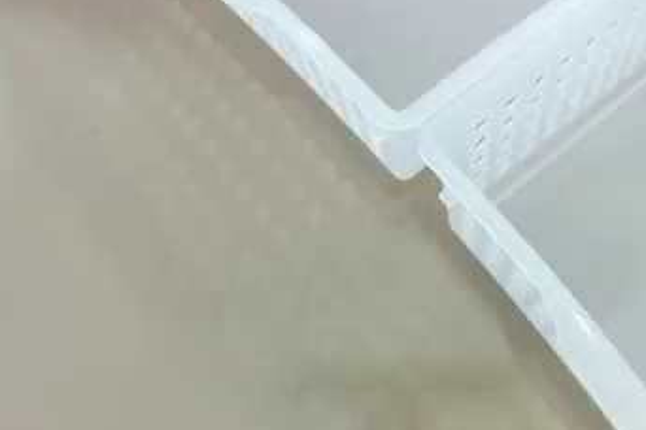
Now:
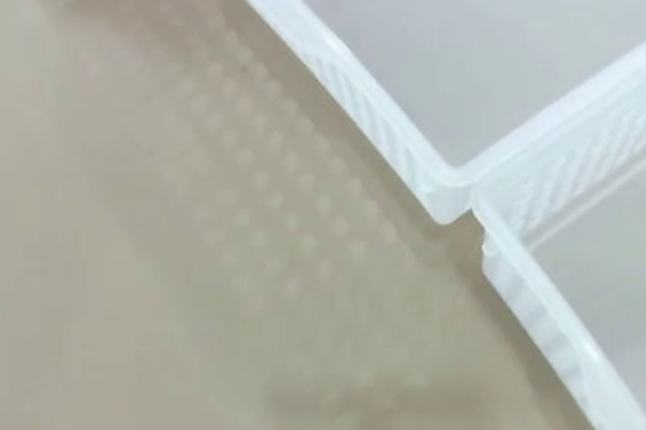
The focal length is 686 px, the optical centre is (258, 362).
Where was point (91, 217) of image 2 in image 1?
[40, 204]
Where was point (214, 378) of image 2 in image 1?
[173, 361]
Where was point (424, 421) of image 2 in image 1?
[397, 393]
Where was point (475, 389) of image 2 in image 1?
[450, 355]
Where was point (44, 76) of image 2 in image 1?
out of view
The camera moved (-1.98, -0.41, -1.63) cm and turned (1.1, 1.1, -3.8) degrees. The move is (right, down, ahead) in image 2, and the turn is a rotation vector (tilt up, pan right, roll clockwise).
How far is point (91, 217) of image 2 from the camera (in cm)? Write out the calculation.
Same point in image 1: (40, 204)
Lens distortion: too large to triangulate
Estimated depth ≈ 29.7 cm
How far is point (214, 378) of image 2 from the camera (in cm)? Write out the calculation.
Same point in image 1: (173, 361)
Lens distortion: small
Without the rotation = (173, 361) rotated by (-1.1, -1.1, 3.8) degrees = (159, 368)
Parallax in x = 159 - 214 = -55 px
Pixels from centre = 159 - 258 = -99 px
Depth = (focal length · move right - pixels from centre · move ahead) / parallax = (686 · (-1.98) - (-99) · (-1.63)) / (-55) = (-1358.28 - 161.37) / (-55) = -1519.65 / (-55) = 27.6 cm
